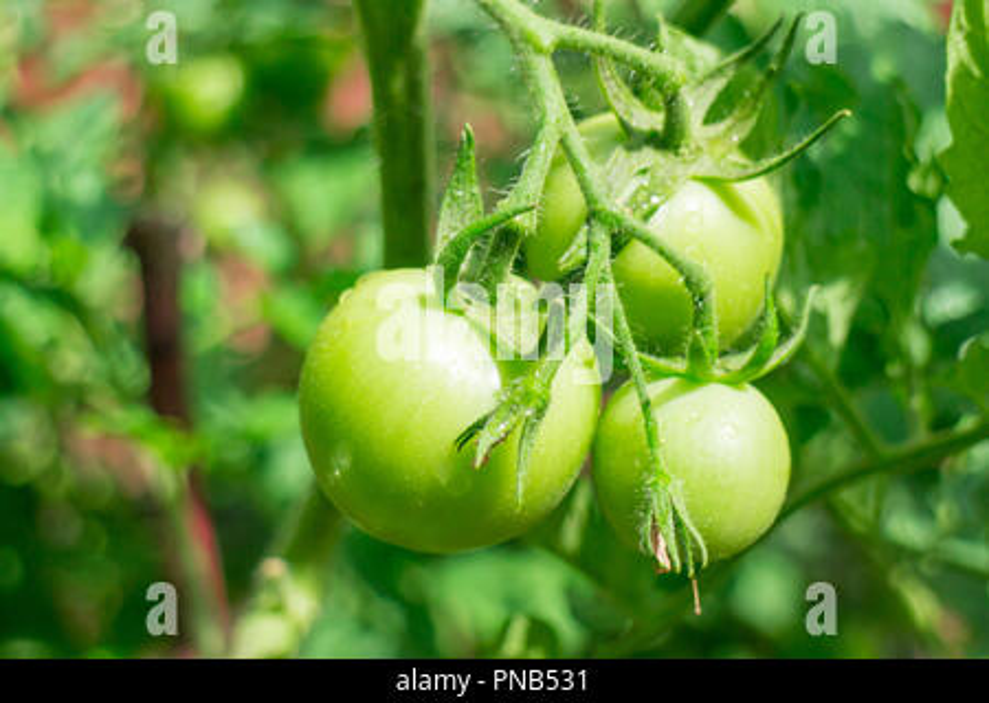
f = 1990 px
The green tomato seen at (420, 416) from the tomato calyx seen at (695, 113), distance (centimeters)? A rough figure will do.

Best guess: 10 cm.

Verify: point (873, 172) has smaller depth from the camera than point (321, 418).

No.

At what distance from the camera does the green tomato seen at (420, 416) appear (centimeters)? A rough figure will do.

Somewhere near 40 cm.

